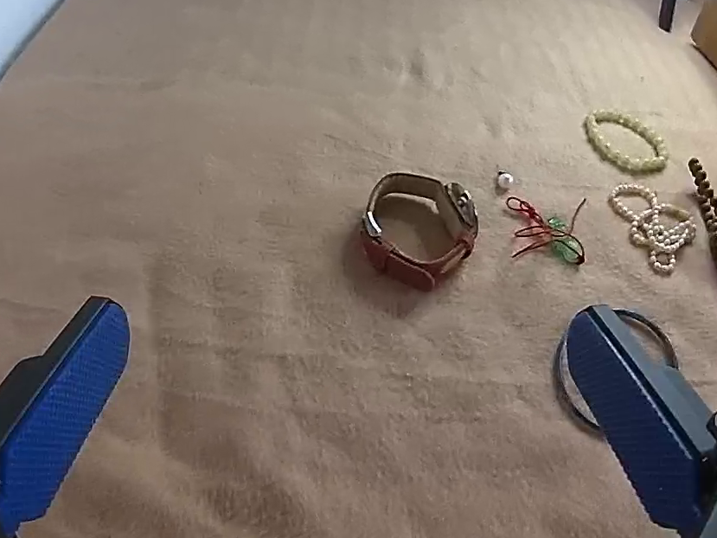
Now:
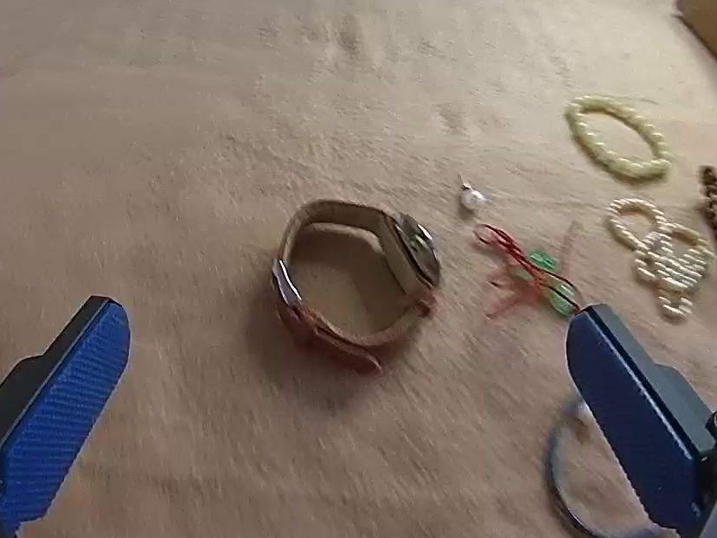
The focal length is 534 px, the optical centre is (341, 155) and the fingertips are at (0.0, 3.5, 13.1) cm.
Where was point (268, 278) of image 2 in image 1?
[358, 225]
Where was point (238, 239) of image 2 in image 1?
[337, 202]
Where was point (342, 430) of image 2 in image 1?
[406, 327]
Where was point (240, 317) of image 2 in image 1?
[337, 250]
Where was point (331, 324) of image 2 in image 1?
[401, 251]
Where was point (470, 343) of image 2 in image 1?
[499, 276]
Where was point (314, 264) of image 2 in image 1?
[389, 217]
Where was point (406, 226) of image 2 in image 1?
[455, 190]
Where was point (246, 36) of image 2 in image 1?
[338, 64]
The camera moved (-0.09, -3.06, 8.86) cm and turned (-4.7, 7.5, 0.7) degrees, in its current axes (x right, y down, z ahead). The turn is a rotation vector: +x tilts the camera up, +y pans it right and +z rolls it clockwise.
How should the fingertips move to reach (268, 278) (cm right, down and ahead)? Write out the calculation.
Same point in image 1: (358, 225)
Lens distortion: small
With the camera's turn undone = (358, 225) rotated by (4.7, -7.5, -0.7) degrees = (289, 181)
Disparity in y = 181 - 278 = -97 px
Pixels from centre = 181 - 155 = 26 px
Depth = (focal length * move down - pixels from centre * move ahead) / disparity = (534 * (-3.06) - 26 * 8.86) / (-97) = (-1634.04 - 230.36) / (-97) = -1864.4 / (-97) = 19.2 cm
Right of the camera = (x - centre x) * depth / focal length = (268 - 341) * 19.2 / 534 = -2.6 cm
Down from the camera = (y - centre y) * depth / focal length = (278 - 155) * 19.2 / 534 = 4.4 cm
From the fingertips = (right, down, depth) - fingertips = (-2.6, 4.4, 19.2) - (0.0, 3.5, 13.1) = (-2.6, 0.9, 6.1) cm
Between the fingers? no
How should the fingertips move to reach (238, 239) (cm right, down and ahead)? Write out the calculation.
Same point in image 1: (337, 202)
Lens distortion: small
With the camera's turn undone = (337, 202) rotated by (4.7, -7.5, -0.7) degrees = (267, 159)
Disparity in y = 159 - 239 = -80 px
Pixels from centre = 159 - 155 = 4 px
Depth = (focal length * move down - pixels from centre * move ahead) / disparity = (534 * (-3.06) - 4 * 8.86) / (-80) = (-1634.04 - 35.44) / (-80) = -1669.48 / (-80) = 20.9 cm
Right of the camera = (x - centre x) * depth / focal length = (238 - 341) * 20.9 / 534 = -4.0 cm
Down from the camera = (y - centre y) * depth / focal length = (239 - 155) * 20.9 / 534 = 3.3 cm
From the fingertips = (right, down, depth) - fingertips = (-4.0, 3.3, 20.9) - (0.0, 3.5, 13.1) = (-4.0, -0.2, 7.8) cm
Between the fingers? no
